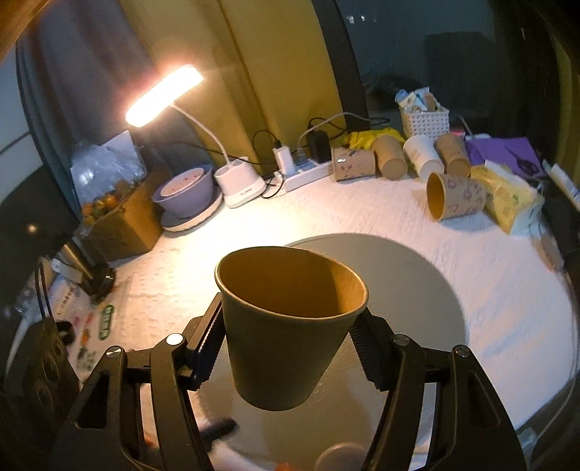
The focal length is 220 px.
Using depth, how far is the surface at (x=220, y=184) from the surface at (x=431, y=233), in cm? A rough figure will do. Spell it out.
Answer:
forty-five centimetres
Depth-wise, the surface at (x=220, y=184) or the surface at (x=431, y=233): which comes first?
Answer:
the surface at (x=431, y=233)
What distance is the surface at (x=132, y=96) from the camera at, in cm? A rough figure will do. Spell it out.
Answer:
forty centimetres
